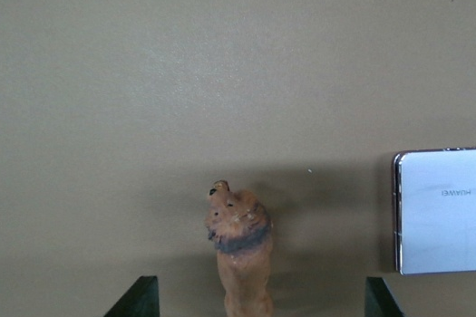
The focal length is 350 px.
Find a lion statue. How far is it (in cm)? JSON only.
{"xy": [239, 268], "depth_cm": 19.1}
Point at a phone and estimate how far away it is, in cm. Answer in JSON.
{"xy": [452, 210], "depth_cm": 23.8}
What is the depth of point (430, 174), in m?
0.235
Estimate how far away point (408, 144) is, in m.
0.246
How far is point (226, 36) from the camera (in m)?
0.234
